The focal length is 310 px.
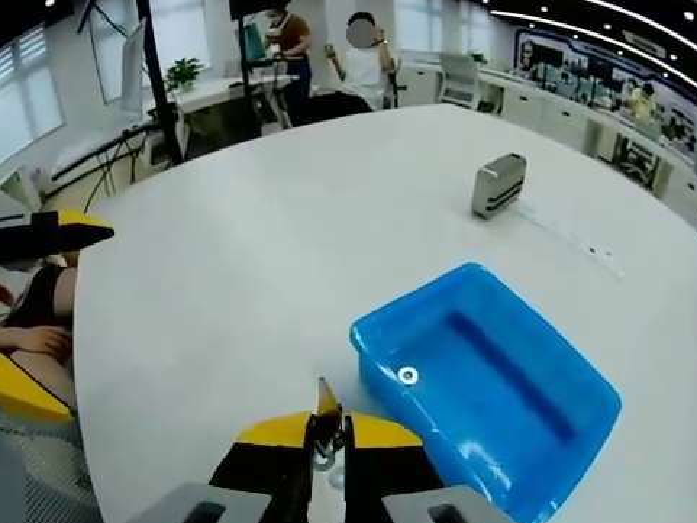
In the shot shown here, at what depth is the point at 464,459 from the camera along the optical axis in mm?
122

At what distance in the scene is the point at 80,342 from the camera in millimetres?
219

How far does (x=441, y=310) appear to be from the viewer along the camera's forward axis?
0.766 feet

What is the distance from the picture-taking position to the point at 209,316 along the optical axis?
0.257 metres

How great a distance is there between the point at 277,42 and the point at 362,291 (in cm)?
227.7

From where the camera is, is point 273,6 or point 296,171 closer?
point 296,171

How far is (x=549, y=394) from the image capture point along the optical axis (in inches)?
6.99

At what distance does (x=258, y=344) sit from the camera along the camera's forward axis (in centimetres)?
23.6

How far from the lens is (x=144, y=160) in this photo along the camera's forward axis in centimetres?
164.6

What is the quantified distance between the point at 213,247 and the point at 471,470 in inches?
13.17

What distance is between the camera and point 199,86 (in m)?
2.253

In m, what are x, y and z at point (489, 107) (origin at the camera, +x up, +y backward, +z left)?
(1.352, -2.266, -1.265)

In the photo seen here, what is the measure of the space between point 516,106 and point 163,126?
2.380 meters

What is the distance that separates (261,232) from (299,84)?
6.989 ft

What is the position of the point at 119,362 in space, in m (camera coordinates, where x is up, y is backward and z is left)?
(-0.093, -0.210, 0.206)

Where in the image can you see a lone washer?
[407,374]

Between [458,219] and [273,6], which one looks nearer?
[458,219]

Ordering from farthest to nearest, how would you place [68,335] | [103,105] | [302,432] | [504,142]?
1. [103,105]
2. [504,142]
3. [68,335]
4. [302,432]
